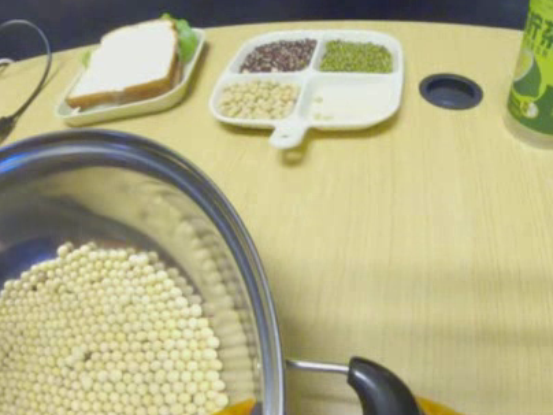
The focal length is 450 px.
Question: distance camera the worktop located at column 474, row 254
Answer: Looks like 241 millimeters.

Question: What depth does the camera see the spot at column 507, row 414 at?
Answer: Roughly 173 millimeters.

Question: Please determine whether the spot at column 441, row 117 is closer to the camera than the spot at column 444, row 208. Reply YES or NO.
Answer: NO

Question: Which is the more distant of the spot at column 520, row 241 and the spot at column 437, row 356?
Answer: I'd go with the spot at column 520, row 241.

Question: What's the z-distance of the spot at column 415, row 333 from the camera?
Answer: About 216 millimeters.

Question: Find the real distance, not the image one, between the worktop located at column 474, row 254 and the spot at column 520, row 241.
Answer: Roughly 33 millimeters in a straight line.

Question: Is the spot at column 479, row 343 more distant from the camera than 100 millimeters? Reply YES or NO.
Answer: YES

